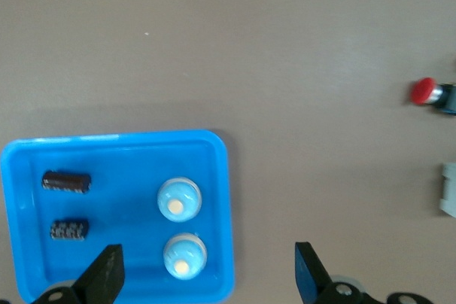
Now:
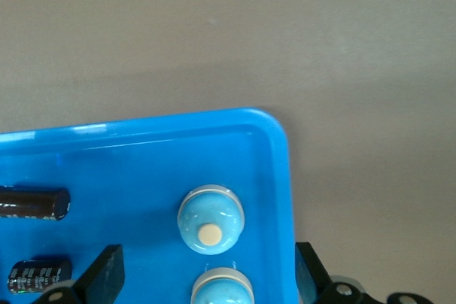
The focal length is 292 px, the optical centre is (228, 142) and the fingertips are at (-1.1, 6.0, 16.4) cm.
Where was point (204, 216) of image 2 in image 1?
[173, 195]
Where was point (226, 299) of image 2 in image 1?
[185, 251]
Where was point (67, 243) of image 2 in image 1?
[86, 210]
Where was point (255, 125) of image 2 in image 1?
[206, 140]
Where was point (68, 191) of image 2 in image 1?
[90, 176]
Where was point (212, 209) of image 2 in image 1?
[179, 192]
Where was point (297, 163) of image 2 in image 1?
[237, 167]
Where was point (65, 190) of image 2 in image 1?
[88, 175]
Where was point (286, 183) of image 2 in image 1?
[226, 179]
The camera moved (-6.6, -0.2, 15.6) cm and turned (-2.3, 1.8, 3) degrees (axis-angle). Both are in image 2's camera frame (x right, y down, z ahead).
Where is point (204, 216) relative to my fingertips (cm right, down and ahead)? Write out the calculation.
In image 1: (173, 195)
Lens distortion: small
With the camera's turn undone = (173, 195) rotated by (2.3, -1.8, -3) degrees = (166, 186)
Parallax in x = 166 - 204 = -38 px
Pixels from centre = 166 - 228 = -62 px
Depth = (focal length · move right - pixels from centre · move ahead) / parallax = (292 · (-6.6) - (-62) · 15.6) / (-38) = (-1927.2 - (-967.2)) / (-38) = -960 / (-38) = 25.3 cm
Right of the camera = (x - centre x) · depth / focal length = (204 - 228) · 25.3 / 292 = -2.1 cm
Down from the camera = (y - centre y) · depth / focal length = (216 - 142) · 25.3 / 292 = 6.4 cm
From the fingertips = (right, down, depth) - fingertips = (-2.1, 6.4, 25.3) - (-1.1, 6.0, 16.4) = (-1.0, 0.4, 8.9) cm
Is that point where the fingertips would close? no
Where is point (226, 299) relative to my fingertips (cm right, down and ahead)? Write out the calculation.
In image 1: (185, 251)
Lens distortion: small
With the camera's turn undone = (185, 251) rotated by (2.3, -1.8, -3) degrees = (182, 241)
Parallax in y = 241 - 299 = -58 px
Pixels from centre = 241 - 142 = 99 px
Depth = (focal length · move down - pixels from centre · move ahead) / parallax = (292 · (-0.2) - 99 · 15.6) / (-58) = (-58.4 - 1544.4) / (-58) = -1602.8 / (-58) = 27.6 cm
Right of the camera ≈ -0.1 cm
Down from the camera ≈ 15.0 cm
From the fingertips = (right, down, depth) - fingertips = (-0.1, 15.0, 27.6) - (-1.1, 6.0, 16.4) = (1.0, 9.0, 11.2) cm
Is that point where the fingertips would close? no
